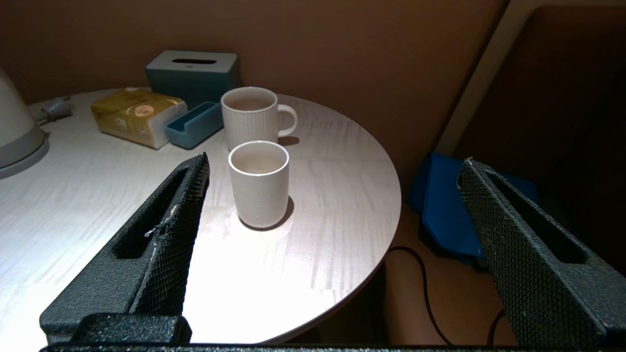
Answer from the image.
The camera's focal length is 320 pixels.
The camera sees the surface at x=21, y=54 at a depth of 27.4 in.
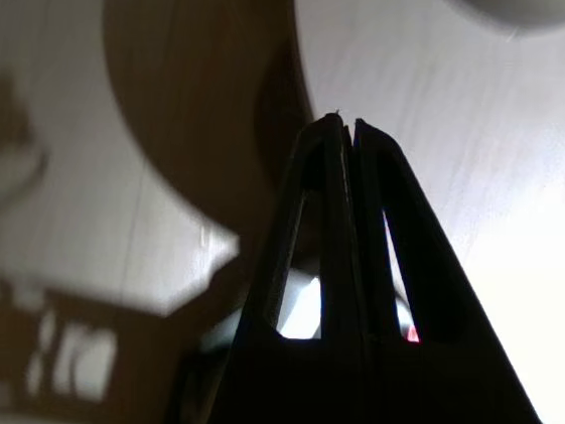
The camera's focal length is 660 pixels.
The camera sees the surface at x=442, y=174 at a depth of 15.1 in.
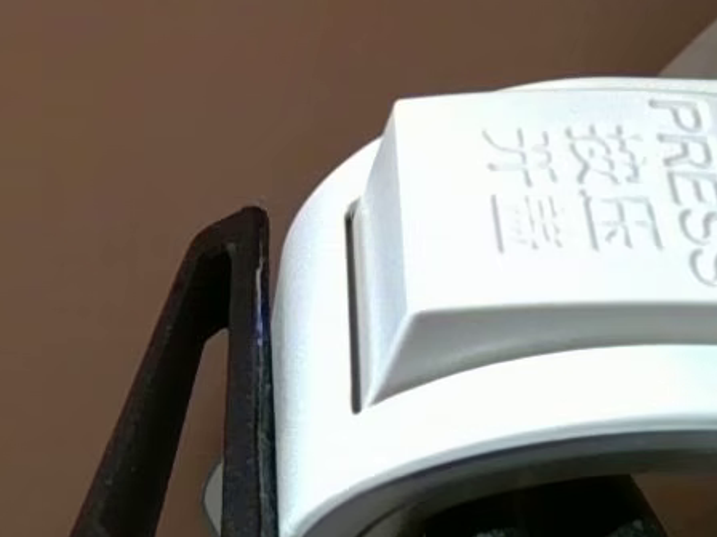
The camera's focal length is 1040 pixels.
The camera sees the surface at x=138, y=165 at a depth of 16.5 in.
